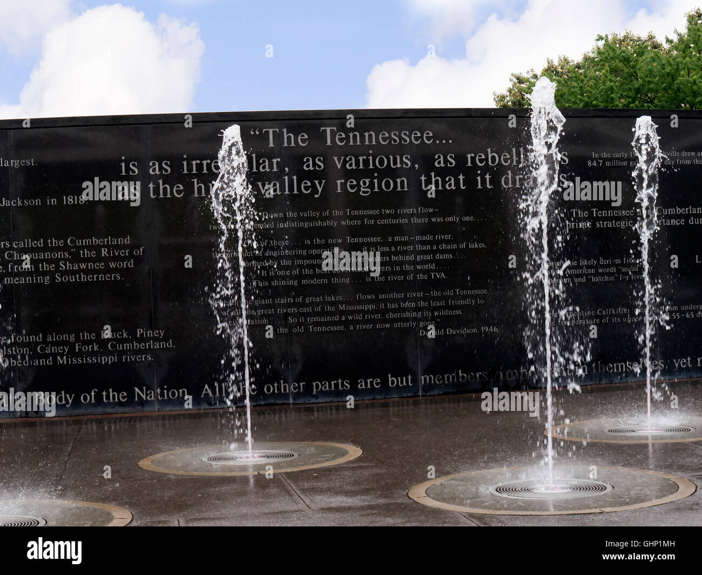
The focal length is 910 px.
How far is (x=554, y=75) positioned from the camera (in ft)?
146

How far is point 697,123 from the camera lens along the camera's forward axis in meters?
12.8

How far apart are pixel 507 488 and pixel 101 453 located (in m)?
4.09

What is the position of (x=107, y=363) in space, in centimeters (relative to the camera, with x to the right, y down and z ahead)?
(-297, 93, 1117)

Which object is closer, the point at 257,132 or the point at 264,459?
the point at 264,459

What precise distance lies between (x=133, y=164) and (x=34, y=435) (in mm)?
3480

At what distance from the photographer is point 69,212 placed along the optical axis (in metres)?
11.1

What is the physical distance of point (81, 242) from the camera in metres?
11.2

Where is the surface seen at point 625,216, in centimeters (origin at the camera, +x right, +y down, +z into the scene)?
(372, -96, 1238)

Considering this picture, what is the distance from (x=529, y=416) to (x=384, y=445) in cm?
234

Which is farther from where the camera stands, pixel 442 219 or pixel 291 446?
pixel 442 219

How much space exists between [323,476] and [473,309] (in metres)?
5.22

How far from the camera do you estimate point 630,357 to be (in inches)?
486

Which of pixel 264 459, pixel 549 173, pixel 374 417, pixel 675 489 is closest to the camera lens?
pixel 675 489

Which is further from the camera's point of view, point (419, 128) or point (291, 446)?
point (419, 128)

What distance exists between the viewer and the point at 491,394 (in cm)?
1173

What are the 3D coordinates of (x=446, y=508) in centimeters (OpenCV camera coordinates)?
(60, 140, 577)

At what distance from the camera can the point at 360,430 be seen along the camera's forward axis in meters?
9.47

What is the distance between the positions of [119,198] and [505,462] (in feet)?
20.2

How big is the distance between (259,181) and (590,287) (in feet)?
15.1

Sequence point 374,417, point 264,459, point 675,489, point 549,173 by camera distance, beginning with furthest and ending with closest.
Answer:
point 549,173
point 374,417
point 264,459
point 675,489

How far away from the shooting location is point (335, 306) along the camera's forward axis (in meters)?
11.5

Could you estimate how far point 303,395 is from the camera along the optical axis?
453 inches
